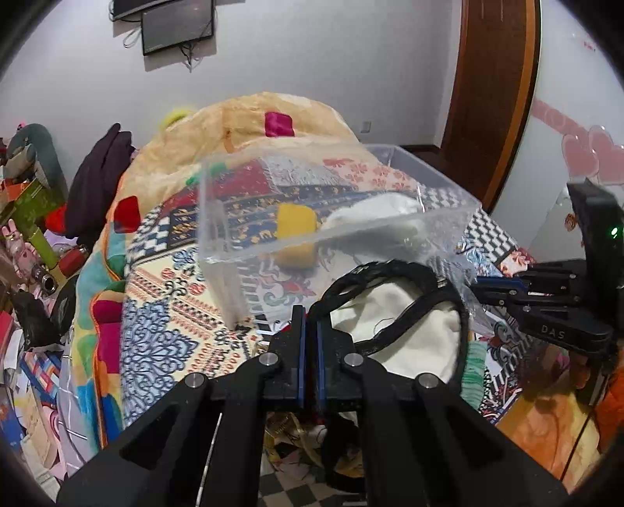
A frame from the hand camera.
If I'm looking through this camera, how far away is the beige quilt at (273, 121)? 59.5 centimetres
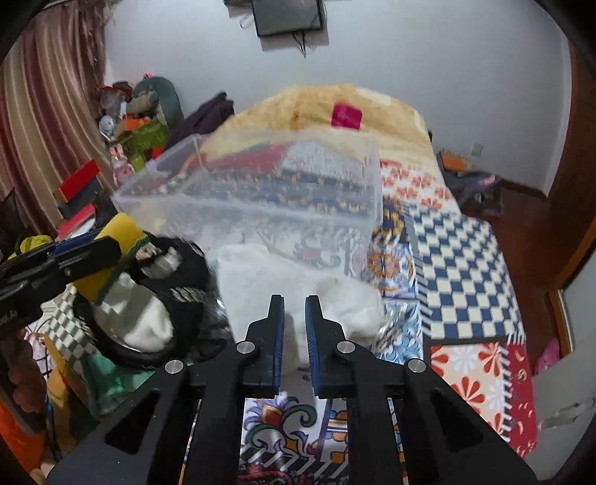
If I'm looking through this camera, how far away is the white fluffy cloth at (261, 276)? 14.0 centimetres
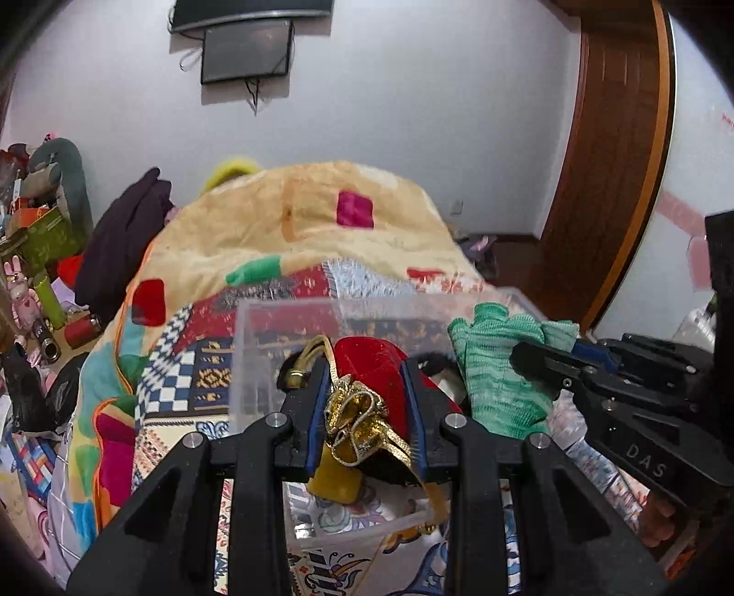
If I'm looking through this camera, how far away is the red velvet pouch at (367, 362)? 12.2 centimetres
